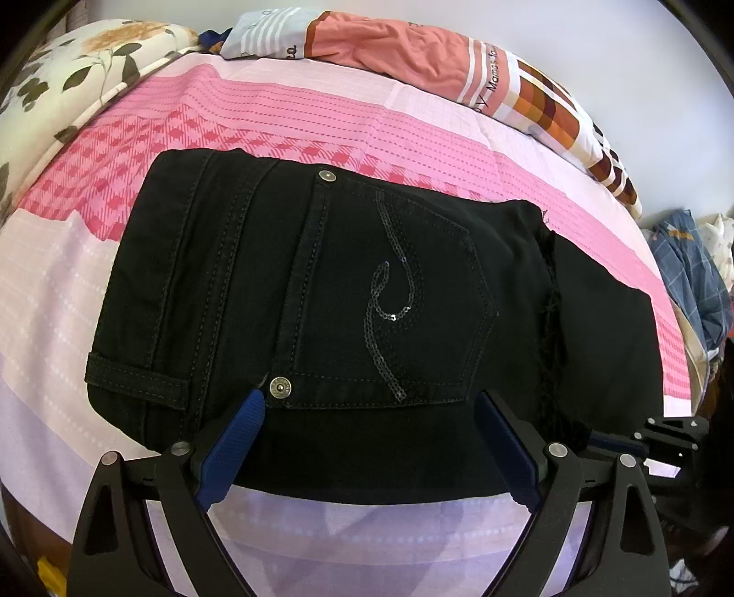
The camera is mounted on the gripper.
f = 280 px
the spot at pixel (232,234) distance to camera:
0.119 m
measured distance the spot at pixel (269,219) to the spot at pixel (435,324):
0.101 m
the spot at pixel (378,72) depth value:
0.348 m
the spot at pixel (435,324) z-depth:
0.150 m
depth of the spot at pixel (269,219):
0.126 m
